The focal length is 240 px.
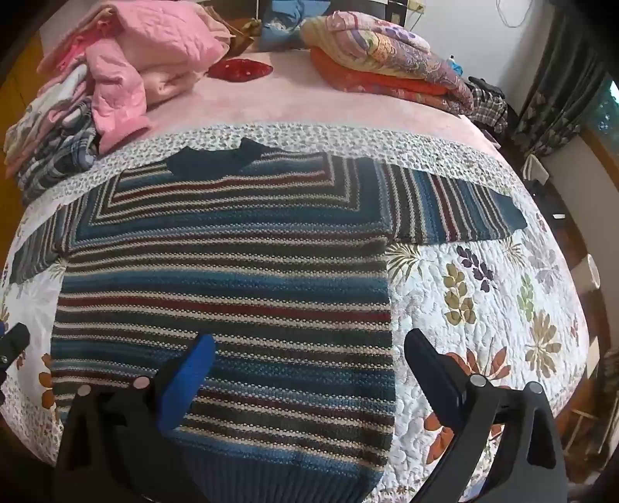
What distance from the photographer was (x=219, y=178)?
1.128 ft

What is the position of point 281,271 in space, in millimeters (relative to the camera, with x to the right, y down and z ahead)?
(-34, 9, 281)

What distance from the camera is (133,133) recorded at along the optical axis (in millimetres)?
414

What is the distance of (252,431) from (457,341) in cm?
26.6

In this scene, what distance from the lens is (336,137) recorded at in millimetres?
432

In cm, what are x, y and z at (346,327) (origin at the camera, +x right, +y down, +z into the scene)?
(4.1, 7.0, 25.2)

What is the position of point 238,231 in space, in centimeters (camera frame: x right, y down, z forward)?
(-9.4, -4.2, 30.1)

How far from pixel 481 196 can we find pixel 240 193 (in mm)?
466

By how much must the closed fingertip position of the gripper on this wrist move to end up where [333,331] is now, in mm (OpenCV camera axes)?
(25, 37, 121)

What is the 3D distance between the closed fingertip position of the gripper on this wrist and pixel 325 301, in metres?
0.138

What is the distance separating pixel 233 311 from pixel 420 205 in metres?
0.320

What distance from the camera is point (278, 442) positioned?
0.622ft

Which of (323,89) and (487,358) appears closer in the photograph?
(487,358)

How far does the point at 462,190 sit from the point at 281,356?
43.9 centimetres

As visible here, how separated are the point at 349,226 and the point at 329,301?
10.9 centimetres

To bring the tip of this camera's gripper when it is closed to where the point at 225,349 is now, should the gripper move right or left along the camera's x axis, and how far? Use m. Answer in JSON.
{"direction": "left", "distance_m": 0.092}

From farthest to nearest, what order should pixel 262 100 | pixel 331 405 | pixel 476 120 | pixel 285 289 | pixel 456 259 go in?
pixel 476 120
pixel 262 100
pixel 456 259
pixel 285 289
pixel 331 405

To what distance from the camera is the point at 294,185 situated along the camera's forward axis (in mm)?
345

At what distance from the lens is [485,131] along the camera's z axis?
139.5 cm

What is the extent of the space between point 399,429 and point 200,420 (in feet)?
0.711

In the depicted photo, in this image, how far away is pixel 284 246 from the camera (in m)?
0.297

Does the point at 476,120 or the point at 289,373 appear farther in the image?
the point at 476,120

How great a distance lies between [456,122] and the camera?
1.876 ft

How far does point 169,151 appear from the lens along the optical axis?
0.387 m

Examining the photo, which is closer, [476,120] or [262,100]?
[262,100]

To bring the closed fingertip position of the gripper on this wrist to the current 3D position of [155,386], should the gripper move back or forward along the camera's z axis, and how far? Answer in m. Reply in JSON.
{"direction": "back", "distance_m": 0.061}

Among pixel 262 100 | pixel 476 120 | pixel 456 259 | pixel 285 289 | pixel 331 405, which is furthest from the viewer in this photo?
pixel 476 120
